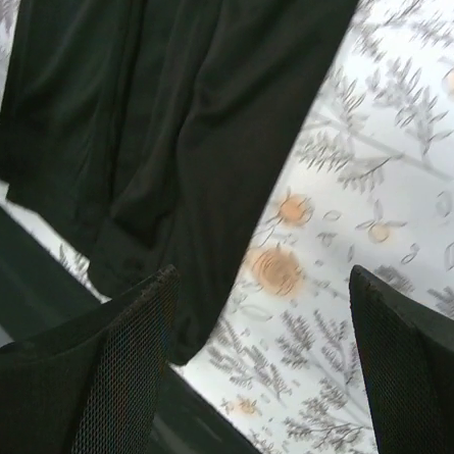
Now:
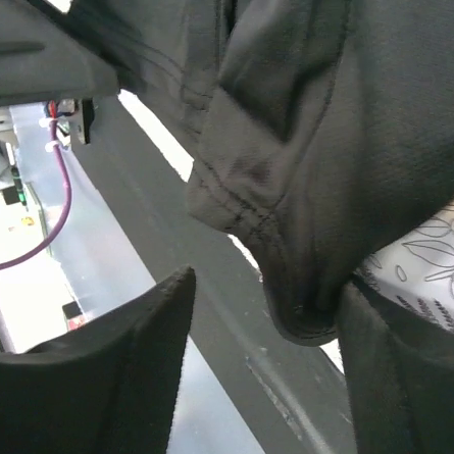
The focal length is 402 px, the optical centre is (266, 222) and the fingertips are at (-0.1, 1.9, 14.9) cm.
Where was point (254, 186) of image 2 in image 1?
[137, 274]
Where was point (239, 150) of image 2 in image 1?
[126, 255]
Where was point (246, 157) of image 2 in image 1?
[131, 258]
